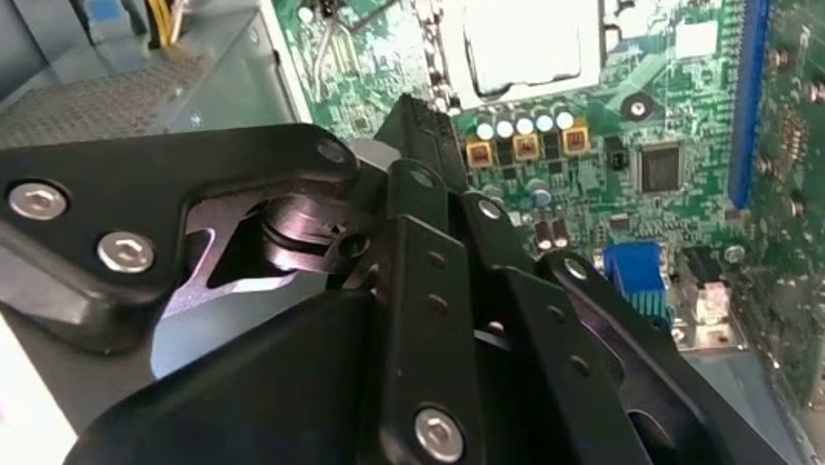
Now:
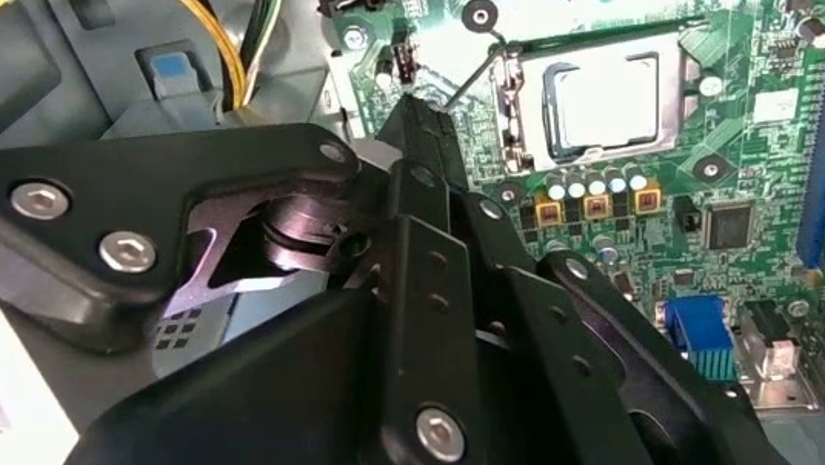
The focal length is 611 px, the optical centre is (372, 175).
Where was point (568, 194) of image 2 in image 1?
[497, 134]
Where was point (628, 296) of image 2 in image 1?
[566, 243]
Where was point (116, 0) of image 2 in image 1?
out of view
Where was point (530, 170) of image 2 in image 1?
[458, 108]
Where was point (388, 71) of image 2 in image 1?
[311, 6]
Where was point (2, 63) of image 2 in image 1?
out of view
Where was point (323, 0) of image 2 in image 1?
out of view
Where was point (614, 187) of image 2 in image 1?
[542, 125]
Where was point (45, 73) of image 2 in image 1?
out of view
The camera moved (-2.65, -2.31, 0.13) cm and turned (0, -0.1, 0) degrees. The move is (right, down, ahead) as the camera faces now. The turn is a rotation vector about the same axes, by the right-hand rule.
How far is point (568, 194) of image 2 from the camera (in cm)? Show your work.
In image 1: (497, 134)
Lens distortion: small
Without the rotation = (497, 134) rotated by (0, 0.1, 0) degrees = (498, 134)
Disparity in x = 498 - 568 = -70 px
Pixels from centre = 498 - 372 = 126 px
Depth = (focal length · move right - pixels from centre · move ahead) / disparity = (611 · (-2.65) - 126 · 0.13) / (-70) = (-1619.15 - 16.38) / (-70) = -1635.53 / (-70) = 23.4 cm
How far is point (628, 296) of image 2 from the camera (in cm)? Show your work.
In image 1: (566, 243)
Lens distortion: small
Without the rotation = (566, 243) rotated by (0, 0.1, 0) degrees = (567, 243)
Disparity in x = 567 - 628 = -61 px
Pixels from centre = 567 - 372 = 195 px
Depth = (focal length · move right - pixels from centre · move ahead) / disparity = (611 · (-2.65) - 195 · 0.13) / (-61) = (-1619.15 - 25.35) / (-61) = -1644.5 / (-61) = 27.0 cm
